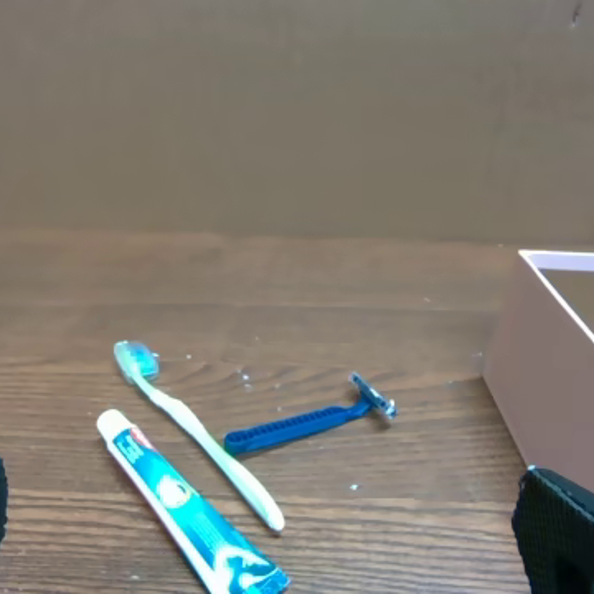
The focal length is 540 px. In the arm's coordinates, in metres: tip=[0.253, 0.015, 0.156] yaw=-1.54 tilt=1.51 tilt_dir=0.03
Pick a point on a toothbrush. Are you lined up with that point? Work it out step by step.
Toothbrush: at (141, 368)
Spot straight below the gripper: below the picture
Error right in the picture: about -0.077 m
Error up in the picture: about 0.240 m
Picture right, in the arm's axes = (cos(yaw), sin(yaw)) = (cos(-1.54), sin(-1.54)) = (0.031, -1.000)
Picture up, in the arm's axes = (-sin(yaw), cos(yaw)) = (1.000, 0.031)
Move = error right * picture right + error up * picture up = -0.077 * (0.031, -1.000) + 0.240 * (1.000, 0.031) = (0.238, 0.084) m
Target = tip + move = (0.253, 0.015) + (0.238, 0.084) = (0.491, 0.099) m
Length of the move = sqrt(0.238^2 + 0.084^2) = 0.252 m
Lined up (within 0.02 m)? 0.252 >= 0.02, so no
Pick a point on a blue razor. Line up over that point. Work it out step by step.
Blue razor: at (258, 438)
Spot straight below the gripper: below the picture
Error right in the picture: about 0.006 m
Error up in the picture: about 0.174 m
Picture right, in the arm's axes = (cos(yaw), sin(yaw)) = (cos(-1.54), sin(-1.54)) = (0.031, -1.000)
Picture up, in the arm's axes = (-sin(yaw), cos(yaw)) = (1.000, 0.031)
Move = error right * picture right + error up * picture up = 0.006 * (0.031, -1.000) + 0.174 * (1.000, 0.031) = (0.174, -0.001) m
Target = tip + move = (0.253, 0.015) + (0.174, -0.001) = (0.427, 0.014) m
Length of the move = sqrt(0.174^2 + (-0.001)^2) = 0.174 m
Lined up to begin with (within 0.02 m)? 0.174 >= 0.02, so no
